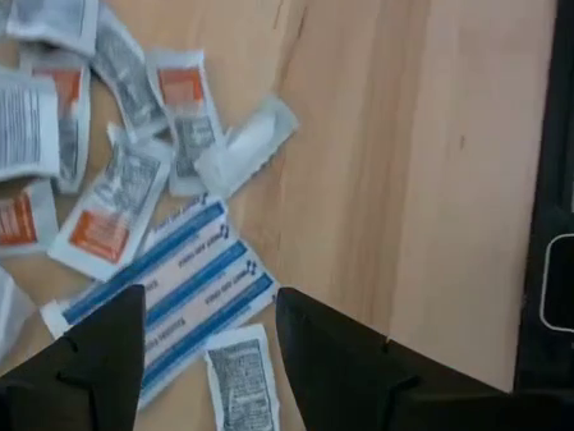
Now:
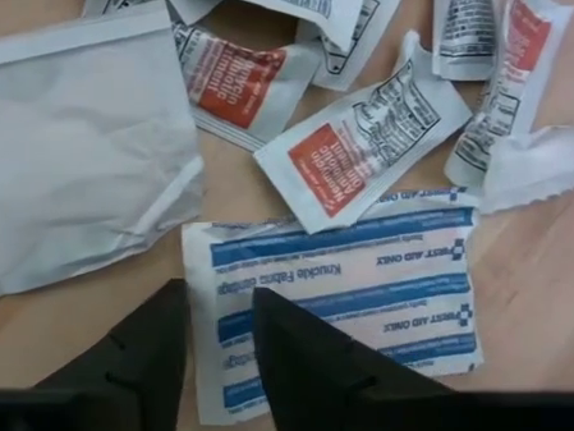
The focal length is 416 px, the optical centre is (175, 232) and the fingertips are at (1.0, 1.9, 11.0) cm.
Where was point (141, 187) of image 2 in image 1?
out of view
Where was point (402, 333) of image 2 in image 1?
[219, 299]
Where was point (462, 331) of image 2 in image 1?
[255, 278]
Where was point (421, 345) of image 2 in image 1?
[236, 300]
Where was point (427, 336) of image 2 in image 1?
[237, 292]
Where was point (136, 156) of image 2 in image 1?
out of view
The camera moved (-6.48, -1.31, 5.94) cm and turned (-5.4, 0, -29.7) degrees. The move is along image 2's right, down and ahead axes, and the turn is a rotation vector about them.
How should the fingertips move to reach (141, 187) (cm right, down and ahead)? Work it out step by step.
In image 1: out of view, so can't triangulate
Estimated depth ≈ 10.0 cm
Right of the camera = (x - centre x) * depth / focal length = (141 - 175) * 10.0 / 416 = -0.8 cm
Down from the camera = (y - centre y) * depth / focal length = (187 - 232) * 10.0 / 416 = -1.1 cm
From the fingertips = (right, down, depth) - fingertips = (-0.8, -1.1, 10.0) - (1.0, 1.9, 11.0) = (-1.8, -3.0, -1.0) cm
If I closed now, would that point be between the fingertips? no
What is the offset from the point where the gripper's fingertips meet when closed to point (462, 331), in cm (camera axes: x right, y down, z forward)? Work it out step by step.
In image 1: (255, 278)
Lens distortion: small
Corrected for the turn = (255, 278) rotated by (5.4, 0, 29.7) degrees = (231, 273)
Parallax in x = 231 - 462 = -231 px
Pixels from centre = 231 - 175 = 56 px
Depth = (focal length * move right - pixels from centre * move ahead) / parallax = (416 * (-6.48) - 56 * 5.94) / (-231) = (-2695.68 - 332.64) / (-231) = -3028.32 / (-231) = 13.1 cm
Right of the camera = (x - centre x) * depth / focal length = (462 - 175) * 13.1 / 416 = 9.0 cm
Down from the camera = (y - centre y) * depth / focal length = (331 - 232) * 13.1 / 416 = 3.1 cm
From the fingertips = (right, down, depth) - fingertips = (9.0, 3.1, 13.1) - (1.0, 1.9, 11.0) = (8.0, 1.2, 2.1) cm
If I closed now, would that point be between the fingertips? no
